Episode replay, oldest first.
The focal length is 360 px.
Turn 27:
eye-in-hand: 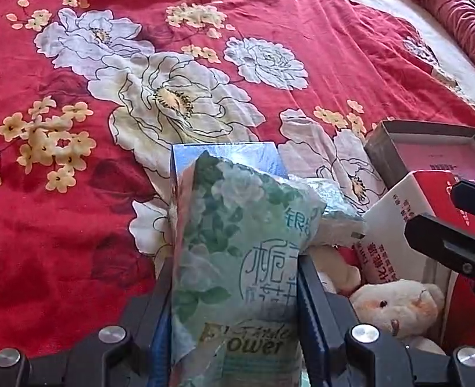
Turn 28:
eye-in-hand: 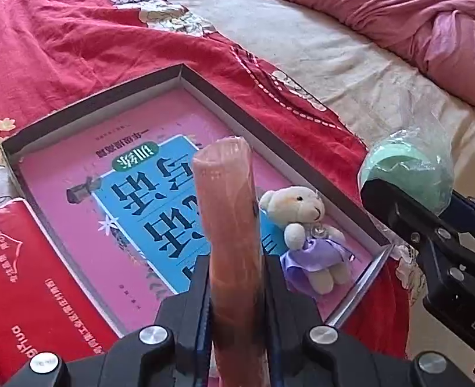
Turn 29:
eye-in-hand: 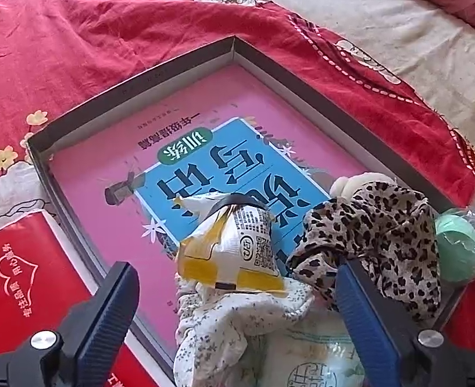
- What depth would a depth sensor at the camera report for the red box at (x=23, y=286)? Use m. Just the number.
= 0.143
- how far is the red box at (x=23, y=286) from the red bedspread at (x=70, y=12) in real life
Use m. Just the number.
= 0.413
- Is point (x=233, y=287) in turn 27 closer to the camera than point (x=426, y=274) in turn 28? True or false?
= True
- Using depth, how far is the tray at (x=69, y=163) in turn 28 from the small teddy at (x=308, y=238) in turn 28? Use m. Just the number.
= 0.227
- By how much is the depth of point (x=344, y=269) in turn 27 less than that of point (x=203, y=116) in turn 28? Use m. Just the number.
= 0.146
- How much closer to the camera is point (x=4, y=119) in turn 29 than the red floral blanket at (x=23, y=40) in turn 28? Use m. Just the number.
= 0.099
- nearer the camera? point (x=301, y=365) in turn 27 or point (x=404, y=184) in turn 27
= point (x=301, y=365) in turn 27
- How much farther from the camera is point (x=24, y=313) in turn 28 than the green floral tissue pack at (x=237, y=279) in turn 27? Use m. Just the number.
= 0.059
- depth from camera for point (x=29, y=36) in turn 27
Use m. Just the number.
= 0.332
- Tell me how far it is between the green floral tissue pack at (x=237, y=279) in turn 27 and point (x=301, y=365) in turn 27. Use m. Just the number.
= 0.037
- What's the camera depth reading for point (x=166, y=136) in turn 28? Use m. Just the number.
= 0.356
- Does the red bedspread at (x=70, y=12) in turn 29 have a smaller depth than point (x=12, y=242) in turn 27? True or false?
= False
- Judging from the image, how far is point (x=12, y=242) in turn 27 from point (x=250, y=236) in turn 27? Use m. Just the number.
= 0.188
